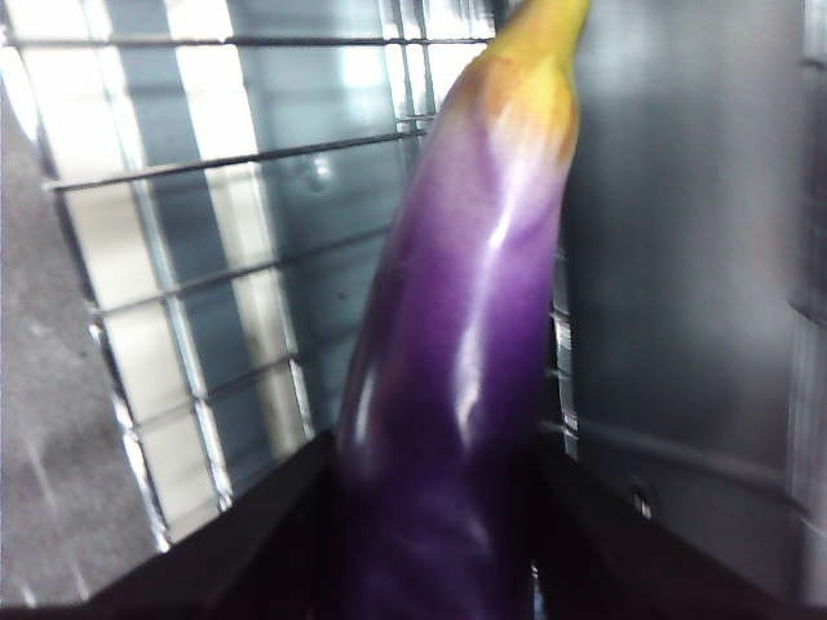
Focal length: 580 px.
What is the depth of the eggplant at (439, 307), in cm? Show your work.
Real size ≈ 2.9 cm
Endpoints: (368, 301), (548, 318)
Apparent size = √((548 - 368)² + (318 - 301)²) = 181 px
Distance = focal length · real size / apparent size = 580 · 2.9 / 181 = 9.3 cm
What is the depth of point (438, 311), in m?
0.086
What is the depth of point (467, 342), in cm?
8.6
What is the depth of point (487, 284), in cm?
8.7
